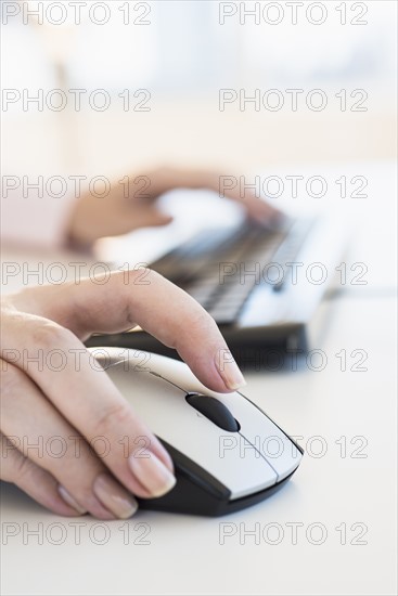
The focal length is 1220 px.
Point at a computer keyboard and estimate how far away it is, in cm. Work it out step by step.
Pixel: (253, 286)
Edges: (86, 342), (344, 251)
Span in pixels = √((344 - 86)² + (342 - 251)²) = 274 px
Real span ≈ 15.1 cm
Depth = focal length × real span / span in pixels = 1220 × 15.1 / 274 = 67.2 cm
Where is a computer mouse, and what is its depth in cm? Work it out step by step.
Pixel: (202, 436)
Edges: (91, 349), (269, 494)
Span in pixels = √((269 - 91)² + (494 - 349)²) = 230 px
Real span ≈ 9.0 cm
Depth = focal length × real span / span in pixels = 1220 × 9.0 / 230 = 47.7 cm
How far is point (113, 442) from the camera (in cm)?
45.9
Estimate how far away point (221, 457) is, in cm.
46.5
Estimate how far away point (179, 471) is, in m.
0.458
